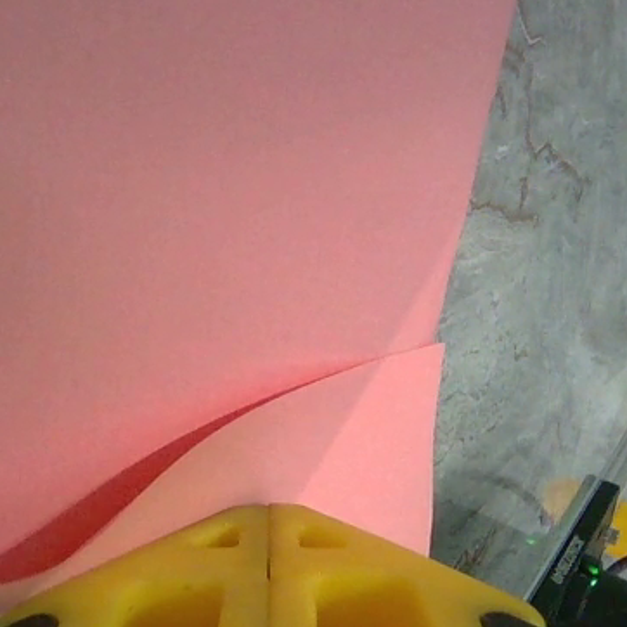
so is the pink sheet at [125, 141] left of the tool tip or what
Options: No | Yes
Yes
